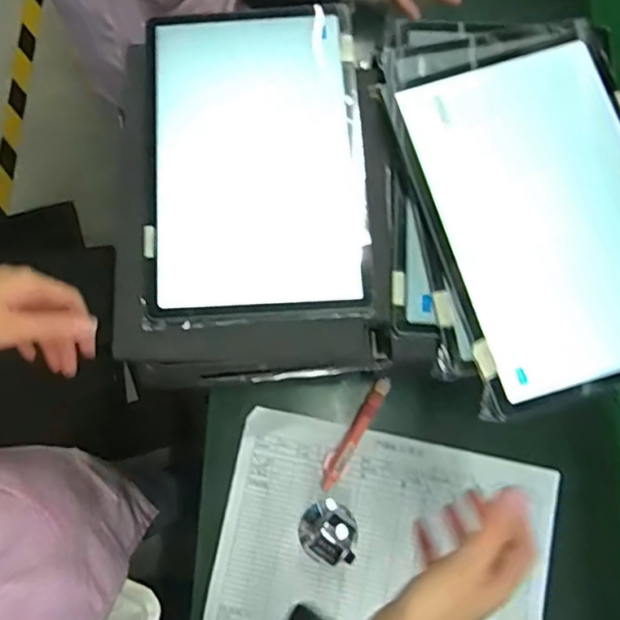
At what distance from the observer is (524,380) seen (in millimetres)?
430

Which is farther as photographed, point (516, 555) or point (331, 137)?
point (331, 137)

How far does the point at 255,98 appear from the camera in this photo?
0.491m

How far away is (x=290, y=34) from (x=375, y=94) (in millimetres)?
92

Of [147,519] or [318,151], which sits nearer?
[318,151]

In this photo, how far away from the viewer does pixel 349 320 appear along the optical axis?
454 millimetres

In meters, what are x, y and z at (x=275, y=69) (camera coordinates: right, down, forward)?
(-0.029, -0.196, 0.490)

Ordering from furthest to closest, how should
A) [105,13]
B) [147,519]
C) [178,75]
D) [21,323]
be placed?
[105,13], [147,519], [178,75], [21,323]

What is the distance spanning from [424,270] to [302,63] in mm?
196

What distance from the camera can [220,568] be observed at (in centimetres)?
56.4

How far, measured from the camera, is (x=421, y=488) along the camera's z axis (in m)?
0.592

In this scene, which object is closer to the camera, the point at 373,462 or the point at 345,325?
the point at 345,325

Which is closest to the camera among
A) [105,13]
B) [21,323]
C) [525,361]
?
[21,323]

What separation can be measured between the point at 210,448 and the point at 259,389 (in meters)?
0.075

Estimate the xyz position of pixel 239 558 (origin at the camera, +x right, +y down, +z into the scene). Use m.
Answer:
(-0.067, 0.231, 0.569)

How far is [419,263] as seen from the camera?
1.497 ft

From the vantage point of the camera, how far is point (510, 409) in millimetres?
426

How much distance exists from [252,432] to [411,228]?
0.250m

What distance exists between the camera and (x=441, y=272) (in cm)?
45.2

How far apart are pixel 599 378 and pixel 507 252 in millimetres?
105

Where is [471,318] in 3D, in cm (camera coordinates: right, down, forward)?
(11.2, 0.5, 44.0)

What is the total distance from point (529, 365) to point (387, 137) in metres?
0.196

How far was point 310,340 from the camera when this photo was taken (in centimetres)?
46.5
